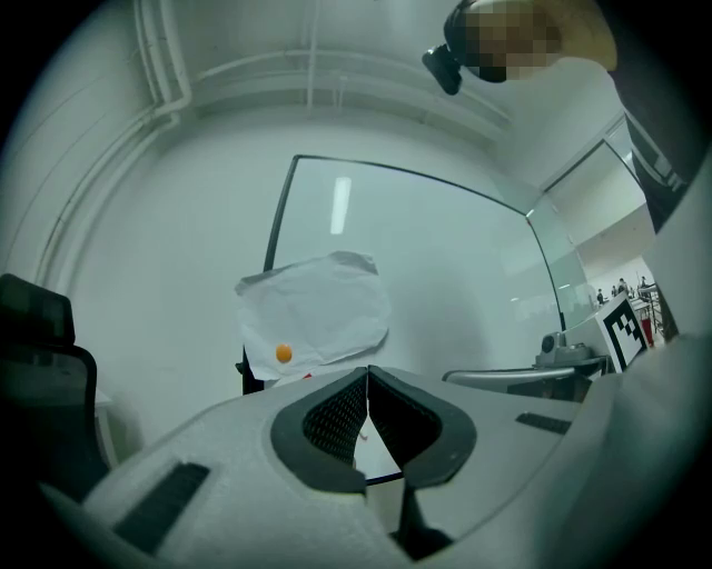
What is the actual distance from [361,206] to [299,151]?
927mm

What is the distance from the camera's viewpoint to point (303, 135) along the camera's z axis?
1.04 m

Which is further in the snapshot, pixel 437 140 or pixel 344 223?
pixel 437 140

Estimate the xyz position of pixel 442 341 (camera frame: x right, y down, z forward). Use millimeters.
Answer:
(187, 130, 353)

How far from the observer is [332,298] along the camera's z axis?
13.11 inches

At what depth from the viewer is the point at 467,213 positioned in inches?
20.98

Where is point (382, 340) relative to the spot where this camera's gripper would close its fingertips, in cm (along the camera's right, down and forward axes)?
(3.6, 6.0, 22.0)

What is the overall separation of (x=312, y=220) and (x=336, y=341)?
0.29 metres

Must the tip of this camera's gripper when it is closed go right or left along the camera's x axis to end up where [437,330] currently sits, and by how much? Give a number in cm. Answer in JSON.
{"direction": "right", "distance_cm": 16.9}

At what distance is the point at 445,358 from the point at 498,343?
20.3cm

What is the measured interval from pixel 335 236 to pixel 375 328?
0.23 m

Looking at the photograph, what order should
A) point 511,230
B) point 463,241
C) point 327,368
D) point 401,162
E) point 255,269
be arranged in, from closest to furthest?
point 327,368 → point 255,269 → point 463,241 → point 511,230 → point 401,162

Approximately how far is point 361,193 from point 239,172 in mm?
827

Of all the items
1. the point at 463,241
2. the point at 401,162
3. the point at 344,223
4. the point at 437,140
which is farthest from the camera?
the point at 437,140

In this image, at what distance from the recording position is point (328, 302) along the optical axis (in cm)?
33.0

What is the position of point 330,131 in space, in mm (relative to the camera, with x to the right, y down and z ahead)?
(-249, -1288, 1106)

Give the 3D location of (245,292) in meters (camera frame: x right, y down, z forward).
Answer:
(-0.232, 0.016, 0.299)

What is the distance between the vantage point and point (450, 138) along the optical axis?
1.54m

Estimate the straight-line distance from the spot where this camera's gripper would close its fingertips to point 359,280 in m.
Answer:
0.25

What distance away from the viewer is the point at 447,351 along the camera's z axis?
0.35 m

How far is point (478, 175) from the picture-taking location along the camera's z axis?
51.51 inches

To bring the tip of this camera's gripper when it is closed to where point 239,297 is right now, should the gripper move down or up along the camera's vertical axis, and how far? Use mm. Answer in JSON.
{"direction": "up", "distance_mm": 29}

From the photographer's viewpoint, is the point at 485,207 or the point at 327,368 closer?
the point at 327,368

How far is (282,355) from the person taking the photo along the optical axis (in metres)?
0.29

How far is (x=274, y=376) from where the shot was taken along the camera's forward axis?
0.890 feet

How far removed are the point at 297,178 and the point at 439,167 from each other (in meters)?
1.32

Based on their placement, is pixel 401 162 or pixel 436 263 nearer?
pixel 436 263
